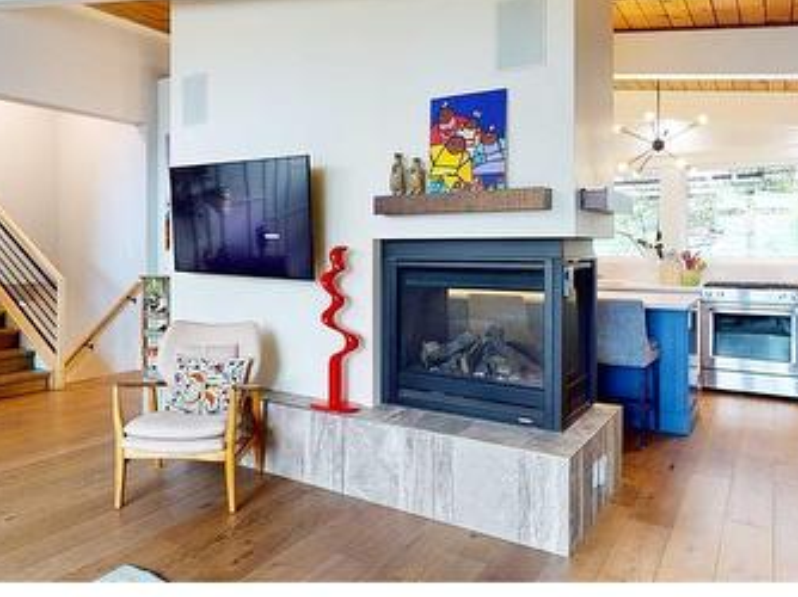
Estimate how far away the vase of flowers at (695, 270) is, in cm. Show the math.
Edges: (694, 251), (694, 286)
Actual size ≈ 34.3 cm
Size in the image = 286 − 251 = 35 px
Focal length ≈ 660 px
Depth = focal length × actual size / size in the image = 660 × 34.3 / 35 = 646.8 cm
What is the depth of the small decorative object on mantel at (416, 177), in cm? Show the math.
Edges: (416, 156), (416, 194)
Actual size ≈ 20.9 cm
Size in the image = 194 − 156 = 38 px
Depth = focal length × actual size / size in the image = 660 × 20.9 / 38 = 363.0 cm
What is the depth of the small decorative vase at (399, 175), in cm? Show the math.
Edges: (398, 152), (398, 194)
Actual size ≈ 23.3 cm
Size in the image = 194 − 152 = 42 px
Depth = focal length × actual size / size in the image = 660 × 23.3 / 42 = 366.1 cm
